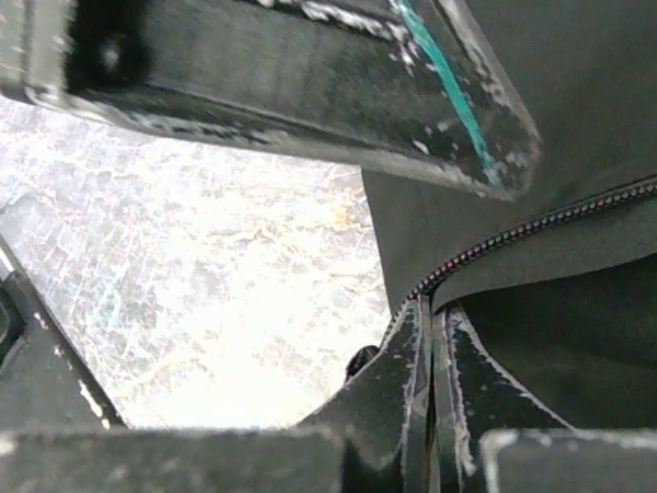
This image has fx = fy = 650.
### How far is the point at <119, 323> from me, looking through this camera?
About 357 millimeters

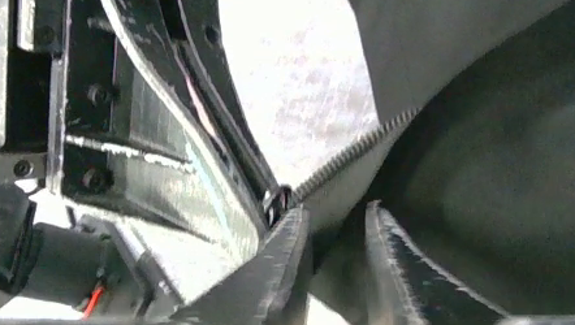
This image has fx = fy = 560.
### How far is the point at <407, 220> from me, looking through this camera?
About 254 millimeters

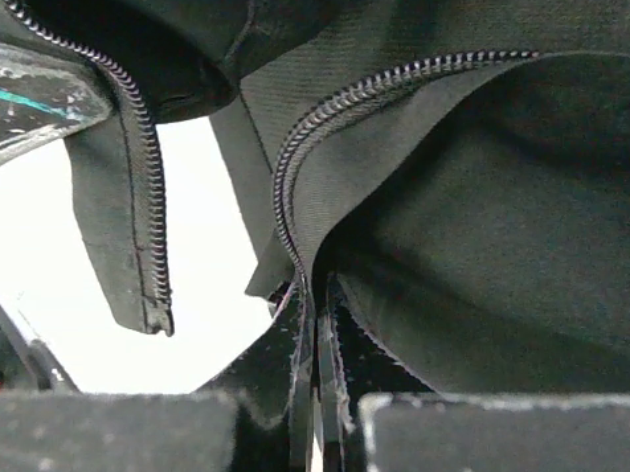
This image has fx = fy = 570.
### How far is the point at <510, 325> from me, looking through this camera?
About 191 millimeters

